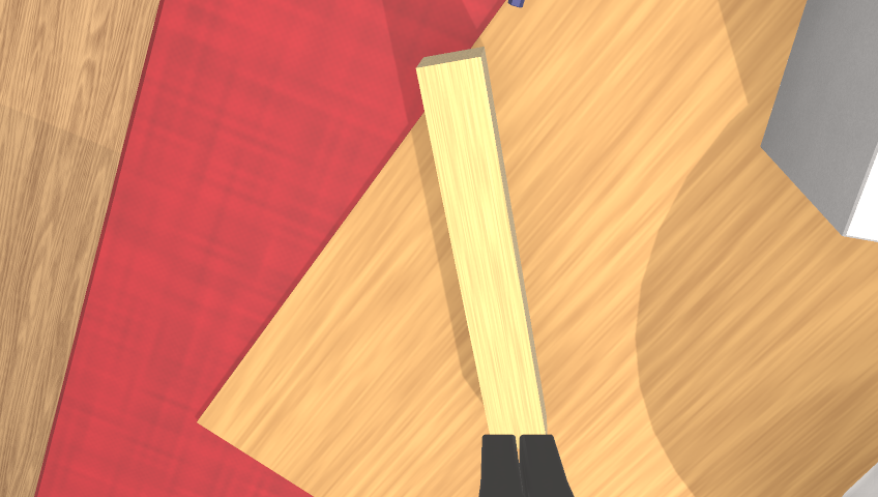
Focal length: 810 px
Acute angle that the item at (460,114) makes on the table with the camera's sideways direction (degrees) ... 79
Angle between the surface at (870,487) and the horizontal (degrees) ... 67
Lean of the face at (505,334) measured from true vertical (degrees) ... 90
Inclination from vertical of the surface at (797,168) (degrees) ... 0
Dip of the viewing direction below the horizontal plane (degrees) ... 66
